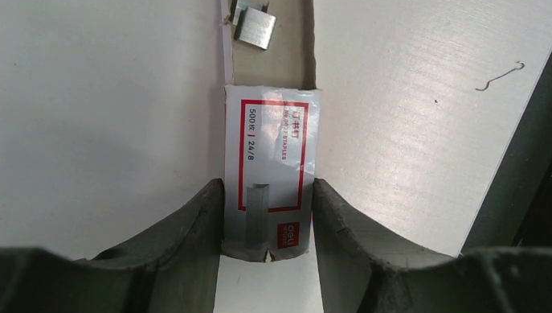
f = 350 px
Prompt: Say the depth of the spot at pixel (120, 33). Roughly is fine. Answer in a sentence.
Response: Its depth is about 6 inches.

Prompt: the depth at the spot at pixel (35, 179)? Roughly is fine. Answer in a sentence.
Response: That's 6 inches.

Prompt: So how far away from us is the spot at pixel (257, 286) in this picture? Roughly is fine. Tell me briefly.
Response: Approximately 6 inches.

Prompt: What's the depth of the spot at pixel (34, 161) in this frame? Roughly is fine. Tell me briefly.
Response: About 6 inches from the camera.

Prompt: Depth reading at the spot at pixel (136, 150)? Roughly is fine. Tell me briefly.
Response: About 6 inches from the camera.

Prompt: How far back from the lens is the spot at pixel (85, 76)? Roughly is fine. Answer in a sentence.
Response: That's 6 inches.

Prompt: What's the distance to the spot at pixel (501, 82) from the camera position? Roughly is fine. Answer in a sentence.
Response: The spot at pixel (501, 82) sits about 6 inches away.

